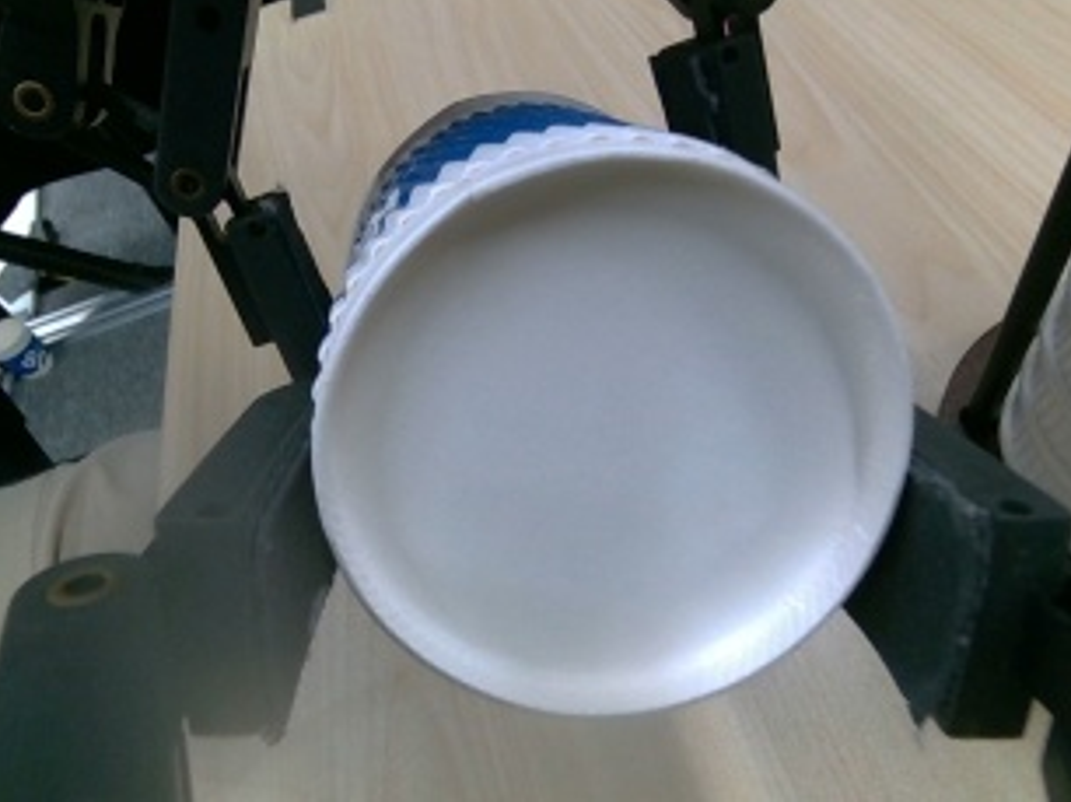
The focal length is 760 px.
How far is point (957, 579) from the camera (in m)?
0.070
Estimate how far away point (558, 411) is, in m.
0.072
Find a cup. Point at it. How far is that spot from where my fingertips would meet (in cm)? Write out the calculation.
Where the fingertips would meet: pixel (562, 424), depth ≈ 11.2 cm
Cup: pixel (614, 383), depth ≈ 7.2 cm
Ahead = object depth - fingertip depth = 7.2 - 11.2 = -4.0 cm
Right of the fingertips ≈ 0.2 cm
Down from the fingertips ≈ -0.6 cm
Distance = √(ahead² + right² + down²) = √((-4.0)² + 0.2² + (-0.6)²) = 4.0 cm
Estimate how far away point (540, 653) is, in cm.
7.7
